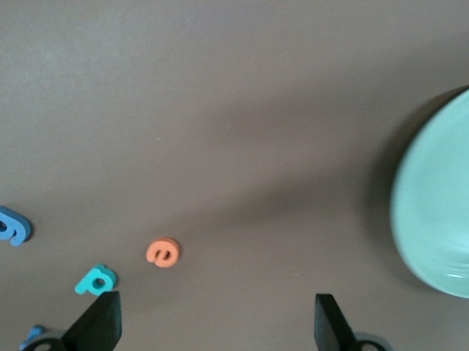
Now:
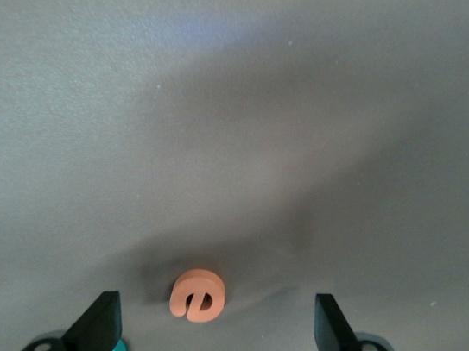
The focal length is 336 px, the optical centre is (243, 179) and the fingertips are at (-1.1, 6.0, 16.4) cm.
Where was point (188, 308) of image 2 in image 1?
[156, 258]
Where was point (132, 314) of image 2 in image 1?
[124, 260]
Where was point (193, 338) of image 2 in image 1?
[157, 276]
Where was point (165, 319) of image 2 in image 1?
[142, 263]
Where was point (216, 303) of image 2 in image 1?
[173, 257]
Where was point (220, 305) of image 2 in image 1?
[175, 258]
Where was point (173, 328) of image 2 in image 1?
[146, 269]
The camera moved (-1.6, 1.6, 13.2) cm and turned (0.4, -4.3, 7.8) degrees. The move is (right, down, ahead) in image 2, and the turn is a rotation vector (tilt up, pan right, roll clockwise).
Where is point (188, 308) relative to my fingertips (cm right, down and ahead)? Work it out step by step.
In image 1: (156, 258)
Lens distortion: small
With the camera's turn undone = (156, 258) rotated by (-0.4, 4.3, -7.8) degrees = (194, 268)
Disparity in y = 268 - 308 = -40 px
Pixels from centre = 268 - 179 = 89 px
Depth = (focal length × move down - pixels from centre × move ahead) / disparity = (336 × 1.6 - 89 × 13.2) / (-40) = (537.6 - 1174.8) / (-40) = -637.2 / (-40) = 15.9 cm
Right of the camera = (x - centre x) × depth / focal length = (188 - 243) × 15.9 / 336 = -2.6 cm
Down from the camera = (y - centre y) × depth / focal length = (308 - 179) × 15.9 / 336 = 6.1 cm
From the fingertips = (right, down, depth) - fingertips = (-2.6, 6.1, 15.9) - (-1.1, 6.0, 16.4) = (-1.5, 0.1, -0.5) cm
Between the fingers? yes
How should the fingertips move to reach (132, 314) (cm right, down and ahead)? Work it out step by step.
In image 1: (124, 260)
Lens distortion: small
With the camera's turn undone = (124, 260) rotated by (-0.4, 4.3, -7.8) degrees = (163, 274)
Disparity in y = 274 - 314 = -40 px
Pixels from centre = 274 - 179 = 95 px
Depth = (focal length × move down - pixels from centre × move ahead) / disparity = (336 × 1.6 - 95 × 13.2) / (-40) = (537.6 - 1254) / (-40) = -716.4 / (-40) = 17.9 cm
Right of the camera = (x - centre x) × depth / focal length = (132 - 243) × 17.9 / 336 = -5.9 cm
Down from the camera = (y - centre y) × depth / focal length = (314 - 179) × 17.9 / 336 = 7.2 cm
From the fingertips = (right, down, depth) - fingertips = (-5.9, 7.2, 17.9) - (-1.1, 6.0, 16.4) = (-4.8, 1.2, 1.5) cm
Between the fingers? maybe
